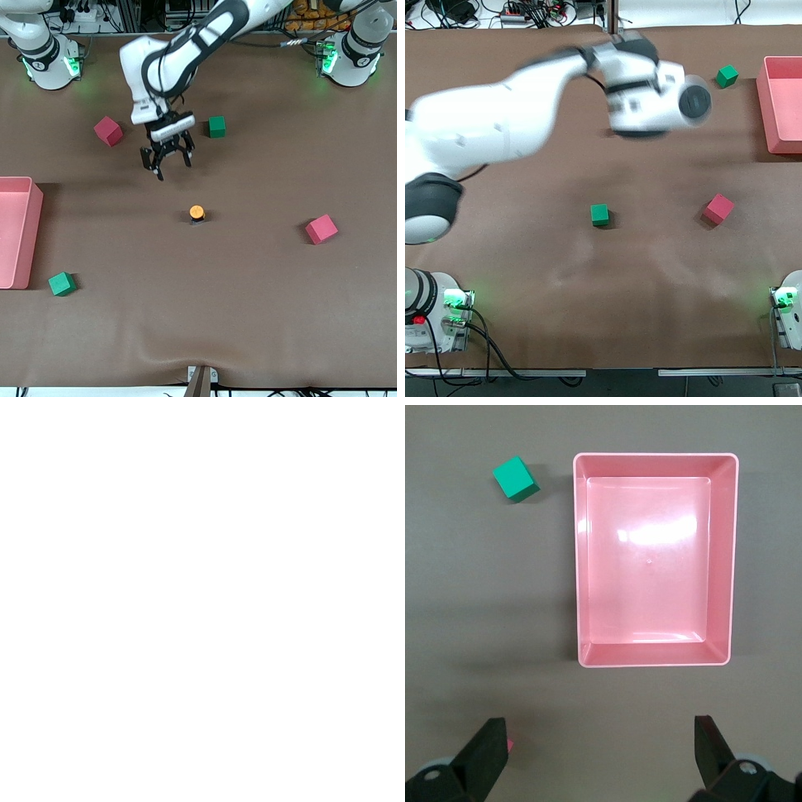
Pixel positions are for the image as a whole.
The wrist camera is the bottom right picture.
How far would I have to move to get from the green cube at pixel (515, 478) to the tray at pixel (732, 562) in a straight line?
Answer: 35.9 cm
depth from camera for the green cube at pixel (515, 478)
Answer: 50.9 cm
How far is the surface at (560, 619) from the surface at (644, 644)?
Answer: 16.1 cm
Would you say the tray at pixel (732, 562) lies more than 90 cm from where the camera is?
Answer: Nope
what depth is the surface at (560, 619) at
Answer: 59.3 cm
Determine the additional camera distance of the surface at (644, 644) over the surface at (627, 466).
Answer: 9.1 cm
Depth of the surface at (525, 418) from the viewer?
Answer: 54.3 cm
